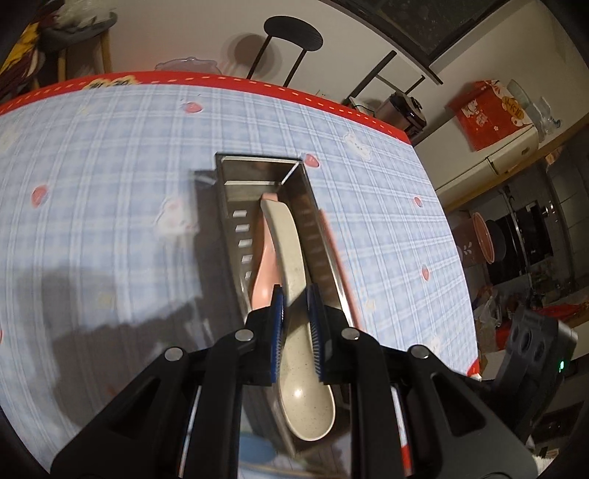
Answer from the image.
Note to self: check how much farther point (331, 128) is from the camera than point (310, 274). 0.136 m
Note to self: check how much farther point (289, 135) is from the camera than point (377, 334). 0.054 m
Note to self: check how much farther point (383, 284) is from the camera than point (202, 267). 0.098 m
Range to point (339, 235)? 0.281 m
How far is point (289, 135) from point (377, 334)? 0.297 m
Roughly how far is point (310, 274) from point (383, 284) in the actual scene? 0.121 m
